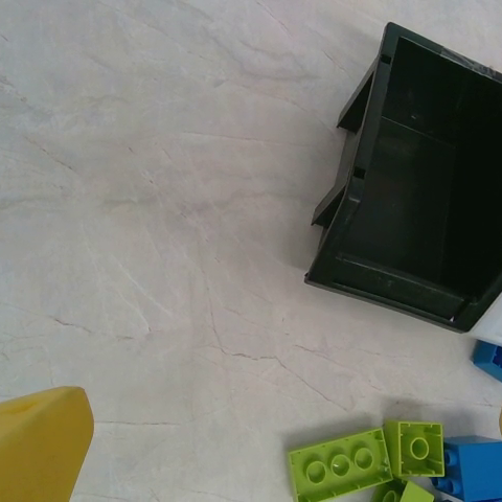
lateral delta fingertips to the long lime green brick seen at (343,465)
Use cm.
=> 3.2 centimetres to the right
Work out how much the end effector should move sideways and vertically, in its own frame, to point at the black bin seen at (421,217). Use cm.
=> 10.5 centimetres to the right, 4.7 centimetres down
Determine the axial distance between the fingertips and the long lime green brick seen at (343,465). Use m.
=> 0.102 metres
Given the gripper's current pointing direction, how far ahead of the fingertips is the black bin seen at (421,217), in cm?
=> 24.2 centimetres
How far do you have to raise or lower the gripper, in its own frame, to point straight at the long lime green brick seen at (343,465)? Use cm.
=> 15.9 centimetres down
